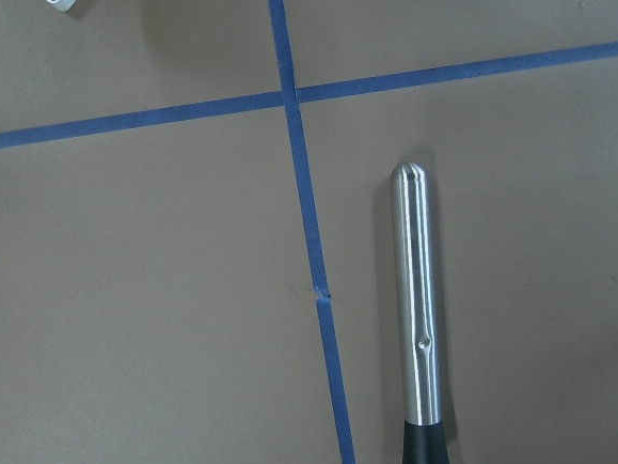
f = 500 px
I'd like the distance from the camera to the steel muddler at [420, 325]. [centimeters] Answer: 32.8
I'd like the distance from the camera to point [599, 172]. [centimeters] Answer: 34.4
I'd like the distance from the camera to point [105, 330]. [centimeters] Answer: 33.9
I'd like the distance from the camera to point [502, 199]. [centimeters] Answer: 34.2
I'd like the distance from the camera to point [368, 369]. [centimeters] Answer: 34.6
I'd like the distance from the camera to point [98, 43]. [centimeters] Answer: 32.8
